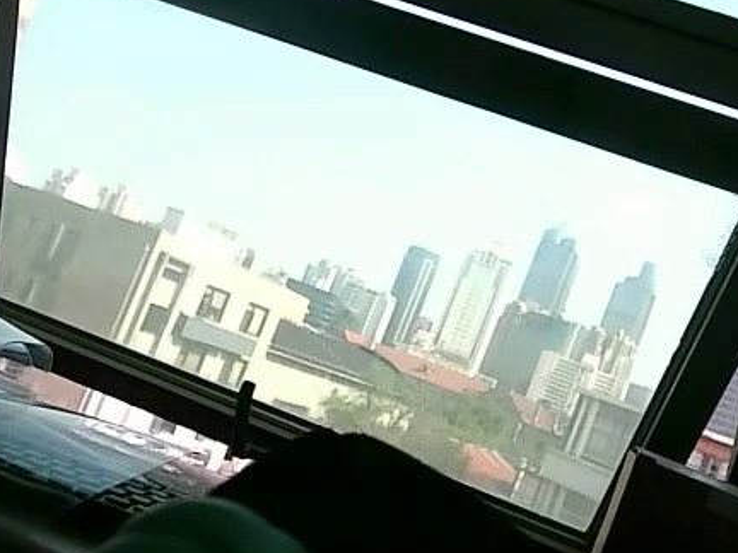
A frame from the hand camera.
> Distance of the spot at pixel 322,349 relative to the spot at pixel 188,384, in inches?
around 7.2 inches
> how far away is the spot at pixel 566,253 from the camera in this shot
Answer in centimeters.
around 92.9 centimeters
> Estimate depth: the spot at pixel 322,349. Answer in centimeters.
around 100.0 centimeters
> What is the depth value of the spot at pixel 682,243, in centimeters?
around 89.8 centimeters
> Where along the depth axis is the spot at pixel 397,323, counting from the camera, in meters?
around 0.982 meters
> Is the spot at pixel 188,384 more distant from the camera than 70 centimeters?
yes
